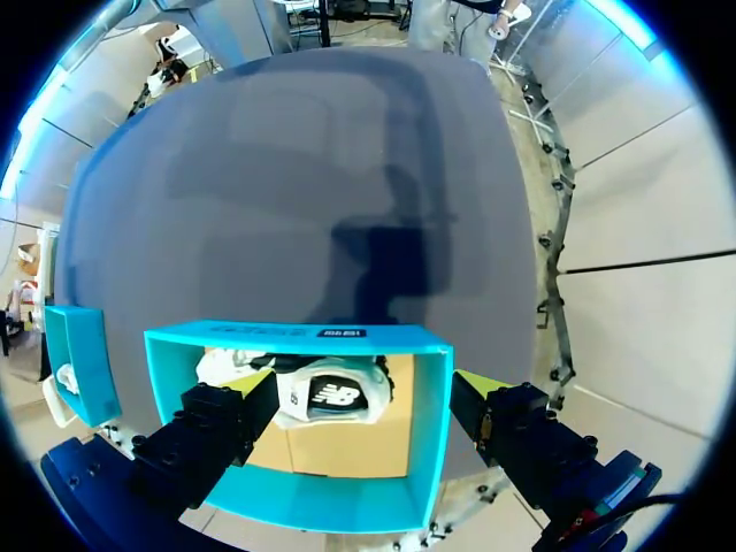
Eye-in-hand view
Depth estimate for pixel (403, 89), please. Report lengths in centimeters. Number only. -> 38
Estimate depth: pixel (478, 90). Report lengths in centimeters. Number only. -> 39
Pixel (212, 217) is less than 68 cm from camera, true? (Y/N) -> Y
Calculate the distance from pixel (497, 298) to pixel (405, 234). Report lengths in centimeters. Number only. -> 19
Looking at this photo, what's the depth of pixel (453, 466)? Report lengths in centimeters. Number only. -> 34
